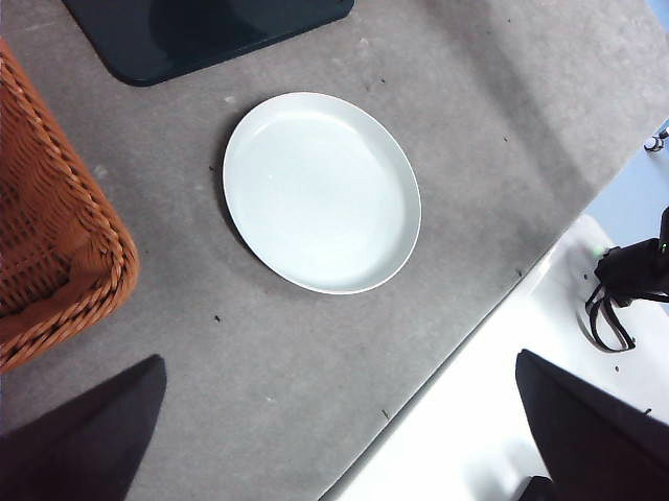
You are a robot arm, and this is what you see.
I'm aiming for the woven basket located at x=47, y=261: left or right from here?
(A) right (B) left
(B) left
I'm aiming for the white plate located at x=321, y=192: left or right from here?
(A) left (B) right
(A) left
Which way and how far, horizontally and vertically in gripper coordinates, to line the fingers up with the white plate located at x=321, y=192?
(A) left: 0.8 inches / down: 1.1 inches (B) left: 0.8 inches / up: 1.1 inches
(A) left: 0.8 inches / down: 1.1 inches
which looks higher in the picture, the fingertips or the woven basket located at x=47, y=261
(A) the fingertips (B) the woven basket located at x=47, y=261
(B) the woven basket located at x=47, y=261
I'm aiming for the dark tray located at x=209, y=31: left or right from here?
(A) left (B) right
(A) left
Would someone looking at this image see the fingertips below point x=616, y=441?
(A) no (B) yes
(A) no
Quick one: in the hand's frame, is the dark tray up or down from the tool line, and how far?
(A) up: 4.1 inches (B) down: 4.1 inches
(A) up: 4.1 inches
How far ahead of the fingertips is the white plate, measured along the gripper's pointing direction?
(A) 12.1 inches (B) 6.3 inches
(A) 12.1 inches
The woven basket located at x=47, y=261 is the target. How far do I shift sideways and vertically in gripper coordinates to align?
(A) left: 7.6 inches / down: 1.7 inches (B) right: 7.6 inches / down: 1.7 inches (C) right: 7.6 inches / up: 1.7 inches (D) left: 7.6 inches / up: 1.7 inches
(A) left: 7.6 inches / down: 1.7 inches
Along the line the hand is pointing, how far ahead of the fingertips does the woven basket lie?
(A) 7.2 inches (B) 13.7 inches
(A) 7.2 inches
